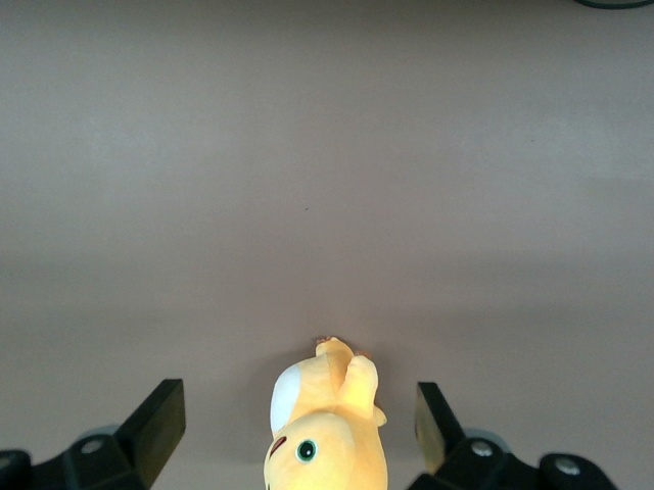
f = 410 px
The plush toy @ (327, 429) and the spot at (257, 296): distance? Tell me briefly. Answer: Approximately 0.207 m.
What is the distance between the camera and the spot at (476, 42)? Tell me briefly. Answer: 0.506 m or so.
Tell me the distance from the viewpoint to the plush toy @ (327, 429). Answer in a sentence. Answer: That's 0.399 m.
Is it more than 0.67 m from the camera to the spot at (283, 97)? Return a boolean. Answer: False
Work out how far the spot at (257, 296) is from the camera's viewpoint. Answer in a sentence. Answer: That's 0.545 m.
